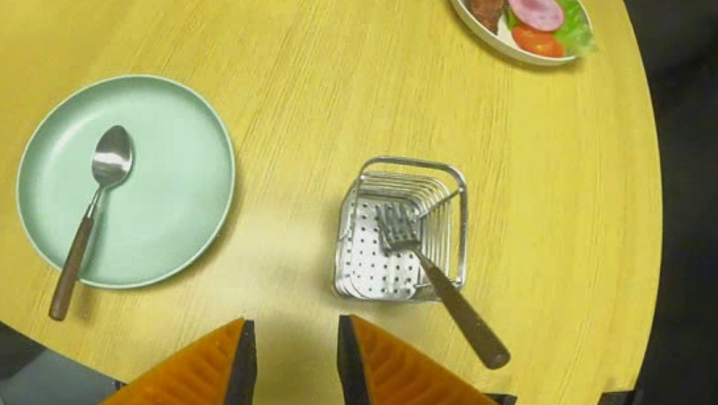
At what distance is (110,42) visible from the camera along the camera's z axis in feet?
1.25

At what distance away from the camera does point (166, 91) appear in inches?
13.80

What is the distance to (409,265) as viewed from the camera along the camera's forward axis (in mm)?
356

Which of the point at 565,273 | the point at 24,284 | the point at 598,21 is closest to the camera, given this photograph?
the point at 24,284

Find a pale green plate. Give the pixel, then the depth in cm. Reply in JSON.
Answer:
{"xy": [175, 140], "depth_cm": 35.4}

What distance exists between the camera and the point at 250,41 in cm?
40.9

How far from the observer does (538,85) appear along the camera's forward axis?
0.45 meters

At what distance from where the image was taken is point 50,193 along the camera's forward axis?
316mm

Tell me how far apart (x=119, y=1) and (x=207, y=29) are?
5.28 inches

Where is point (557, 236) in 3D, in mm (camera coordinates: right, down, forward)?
(194, 42, 389)

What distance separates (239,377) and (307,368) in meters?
0.23

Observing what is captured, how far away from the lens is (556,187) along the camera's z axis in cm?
40.6

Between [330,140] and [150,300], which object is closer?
[150,300]

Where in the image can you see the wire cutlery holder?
(398, 173)

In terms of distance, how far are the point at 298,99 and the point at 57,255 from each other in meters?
0.27

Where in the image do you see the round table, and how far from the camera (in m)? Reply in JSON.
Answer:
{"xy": [293, 61], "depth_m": 0.408}

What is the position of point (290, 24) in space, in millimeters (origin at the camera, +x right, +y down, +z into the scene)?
(-69, -219, 424)

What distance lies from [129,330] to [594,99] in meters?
0.56

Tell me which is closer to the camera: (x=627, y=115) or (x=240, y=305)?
(x=240, y=305)

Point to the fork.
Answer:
(435, 269)

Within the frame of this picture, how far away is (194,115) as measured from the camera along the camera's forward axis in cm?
35.5

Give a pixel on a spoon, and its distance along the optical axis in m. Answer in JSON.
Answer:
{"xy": [91, 213], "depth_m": 0.300}
